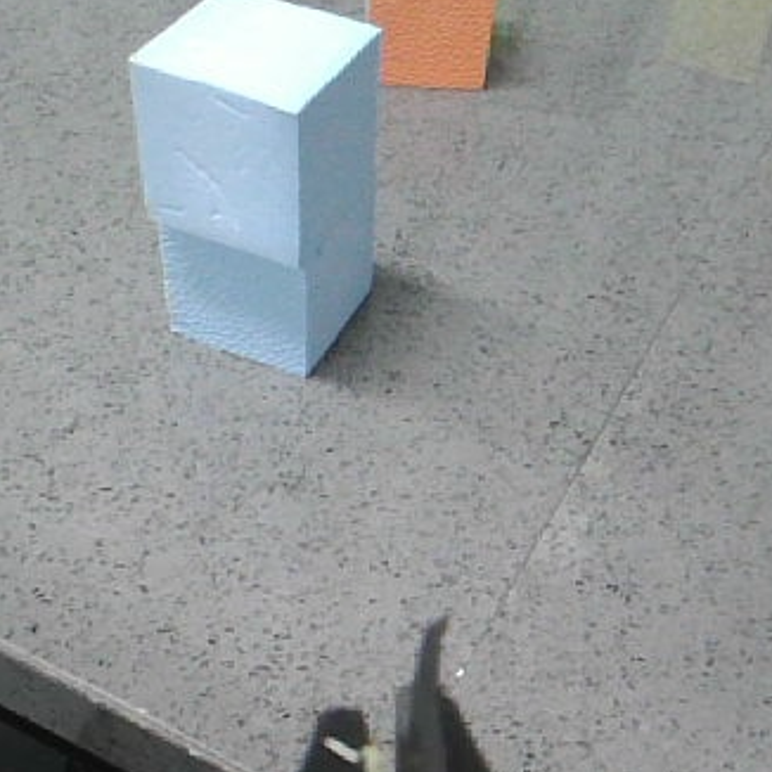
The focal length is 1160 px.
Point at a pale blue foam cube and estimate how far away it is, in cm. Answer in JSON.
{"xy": [259, 88], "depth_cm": 35.5}
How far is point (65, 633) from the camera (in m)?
0.361
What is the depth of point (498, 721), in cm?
34.7
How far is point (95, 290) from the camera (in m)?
0.469
